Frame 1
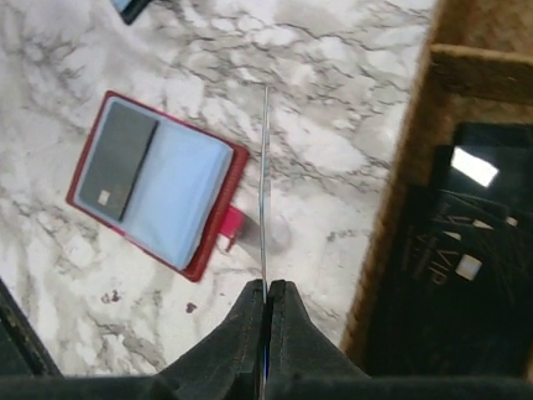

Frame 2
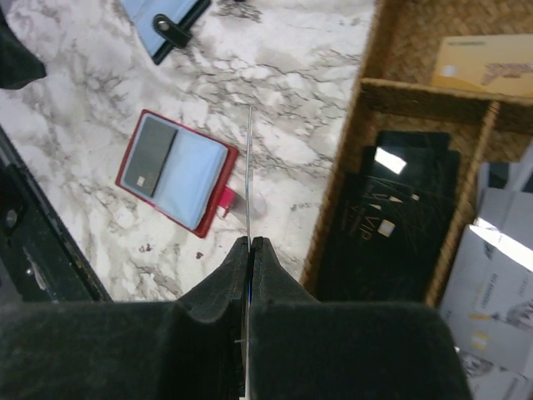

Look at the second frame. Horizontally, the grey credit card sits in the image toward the left.
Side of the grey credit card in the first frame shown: left.
